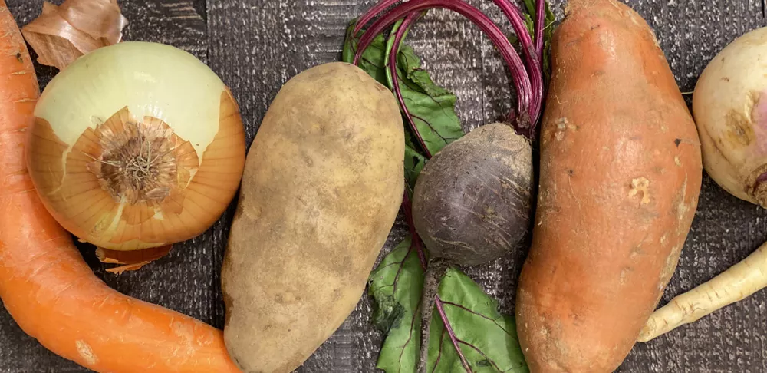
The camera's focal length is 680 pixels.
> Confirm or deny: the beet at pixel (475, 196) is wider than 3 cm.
Yes
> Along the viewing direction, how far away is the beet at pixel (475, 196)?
Around 26.3 cm
